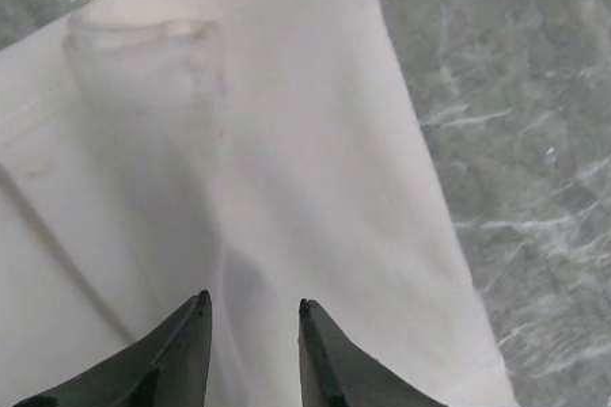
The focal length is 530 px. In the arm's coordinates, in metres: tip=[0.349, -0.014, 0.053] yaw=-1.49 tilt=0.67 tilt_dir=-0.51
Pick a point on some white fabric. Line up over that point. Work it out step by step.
White fabric: at (209, 130)
Spot straight below the gripper: (209, 259)
Gap right in the picture: about 0.001 m
Gap up in the picture: about 0.045 m
Picture right, in the arm's axes = (cos(yaw), sin(yaw)) = (cos(-1.49), sin(-1.49)) = (0.081, -0.997)
Picture up, in the arm's axes = (-sin(yaw), cos(yaw)) = (0.997, 0.081)
Move = gap right * picture right + gap up * picture up = 0.001 * (0.081, -0.997) + 0.045 * (0.997, 0.081) = (0.045, 0.003) m
Target = tip + move = (0.349, -0.014) + (0.045, 0.003) = (0.394, -0.011) m
Length of the move = sqrt(0.045^2 + 0.003^2) = 0.045 m
Lined up to begin with (within 0.02 m)? 0.045 >= 0.02, so no
